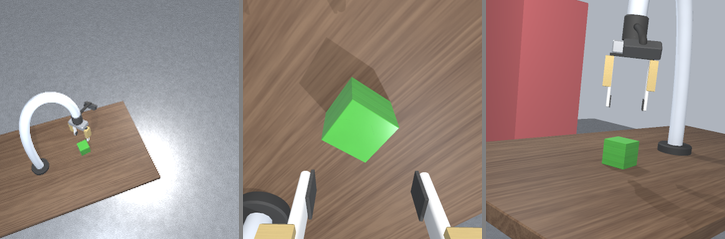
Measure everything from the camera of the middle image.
[request] If I want the jaws centered on the cube vertically in the wrist view, how far up or down do I go in cm?
[reply] up 0.5cm
[request] Along the gripper's pointing direction, how far is the fingertip plane from the cube in cm?
[reply] 6.9cm
